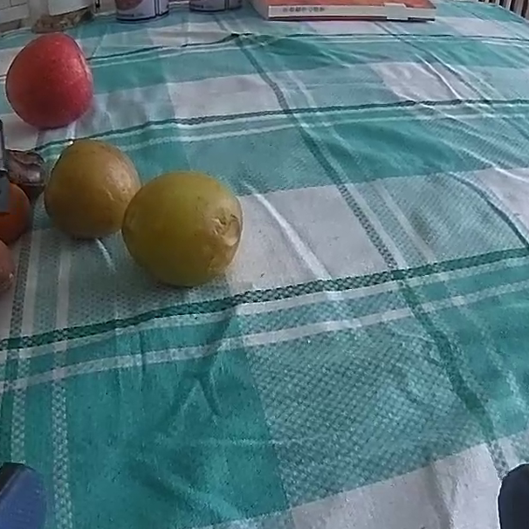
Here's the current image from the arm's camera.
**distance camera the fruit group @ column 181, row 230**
About 213 mm

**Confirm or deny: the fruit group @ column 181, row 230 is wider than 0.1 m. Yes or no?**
No

